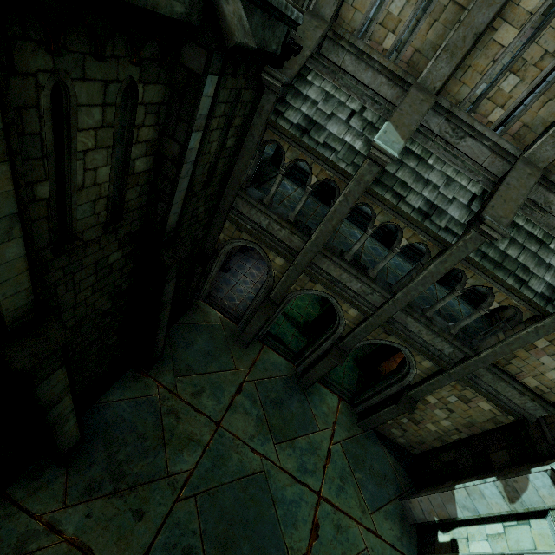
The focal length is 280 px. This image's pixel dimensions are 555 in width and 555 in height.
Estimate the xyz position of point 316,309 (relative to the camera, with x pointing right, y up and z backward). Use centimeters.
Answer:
(228, -187, -1642)

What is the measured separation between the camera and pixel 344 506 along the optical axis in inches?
385

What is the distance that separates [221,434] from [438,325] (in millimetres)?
8073

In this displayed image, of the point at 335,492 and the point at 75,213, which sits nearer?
the point at 75,213

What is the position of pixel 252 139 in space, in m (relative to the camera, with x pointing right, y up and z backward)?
(-0.69, 3.88, -7.79)

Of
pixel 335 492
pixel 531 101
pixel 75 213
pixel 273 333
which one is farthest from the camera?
pixel 273 333

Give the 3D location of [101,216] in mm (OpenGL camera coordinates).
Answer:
(-3080, 1072, -4867)

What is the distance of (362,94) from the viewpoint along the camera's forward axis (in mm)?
7414

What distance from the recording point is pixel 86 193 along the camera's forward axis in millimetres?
4258

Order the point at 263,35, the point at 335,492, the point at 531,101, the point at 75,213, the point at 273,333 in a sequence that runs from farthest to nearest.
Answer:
1. the point at 273,333
2. the point at 335,492
3. the point at 531,101
4. the point at 263,35
5. the point at 75,213

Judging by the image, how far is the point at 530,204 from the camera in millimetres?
7402

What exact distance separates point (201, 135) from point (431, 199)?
5.98 metres

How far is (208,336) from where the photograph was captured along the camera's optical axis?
11.8 metres

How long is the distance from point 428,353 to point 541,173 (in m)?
5.89

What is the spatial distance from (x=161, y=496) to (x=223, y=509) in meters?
1.84

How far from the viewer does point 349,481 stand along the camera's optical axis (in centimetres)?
1044

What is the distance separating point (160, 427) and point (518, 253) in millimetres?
11559

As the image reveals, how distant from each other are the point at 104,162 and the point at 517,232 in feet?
31.4

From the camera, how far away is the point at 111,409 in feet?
28.0

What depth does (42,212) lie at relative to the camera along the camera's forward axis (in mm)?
3799

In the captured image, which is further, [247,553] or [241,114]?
[247,553]

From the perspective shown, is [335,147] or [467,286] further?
[467,286]

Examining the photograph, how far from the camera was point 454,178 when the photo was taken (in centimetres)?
741
